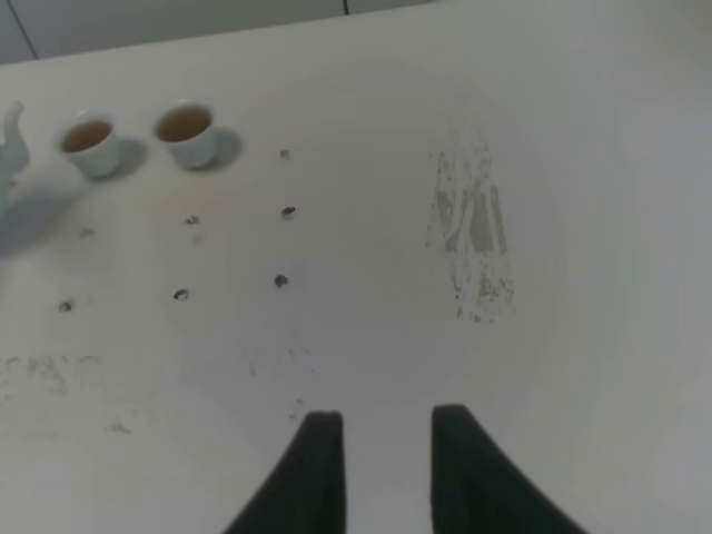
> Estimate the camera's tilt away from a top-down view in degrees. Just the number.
40
